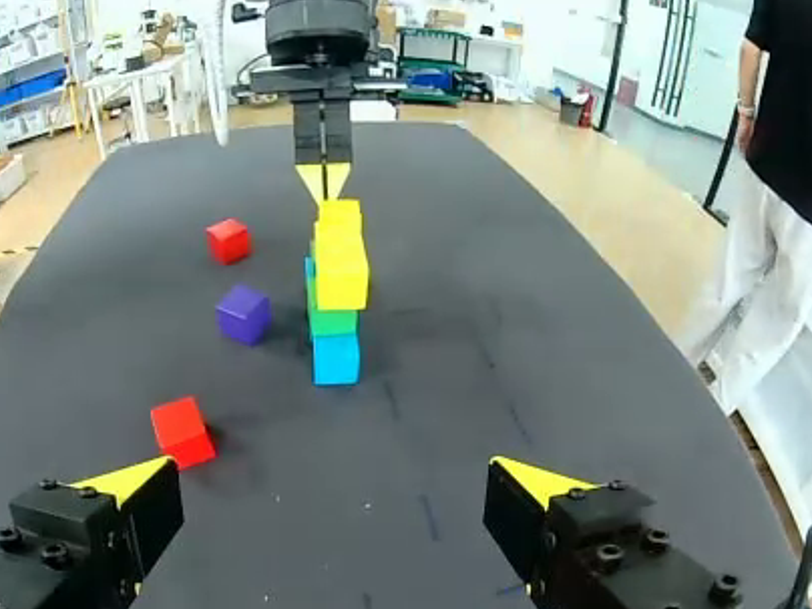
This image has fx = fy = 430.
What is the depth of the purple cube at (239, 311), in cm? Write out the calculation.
Actual size ≈ 3.9 cm
Edges: (221, 303), (266, 325)
Size in pixels = √((266 − 221)² + (325 − 303)²) = 50 px
Distance = focal length × actual size ÷ size in pixels = 430 × 3.9 ÷ 50 = 33.5 cm
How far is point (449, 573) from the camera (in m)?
0.198
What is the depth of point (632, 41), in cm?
292.0
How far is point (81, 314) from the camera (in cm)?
34.5
